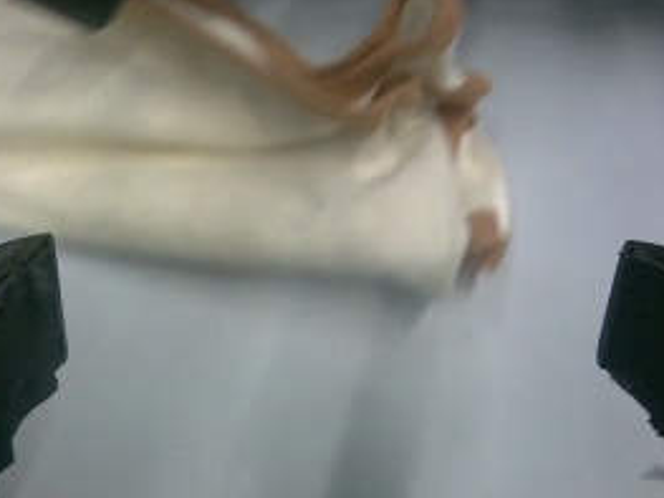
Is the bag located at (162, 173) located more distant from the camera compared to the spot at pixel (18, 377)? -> Yes.
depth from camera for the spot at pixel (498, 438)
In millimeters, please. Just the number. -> 156
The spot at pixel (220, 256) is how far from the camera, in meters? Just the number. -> 0.169
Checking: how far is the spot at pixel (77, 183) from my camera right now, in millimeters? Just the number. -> 171
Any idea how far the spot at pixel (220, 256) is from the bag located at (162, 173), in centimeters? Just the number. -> 3.3
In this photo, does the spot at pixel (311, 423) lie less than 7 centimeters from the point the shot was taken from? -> No.
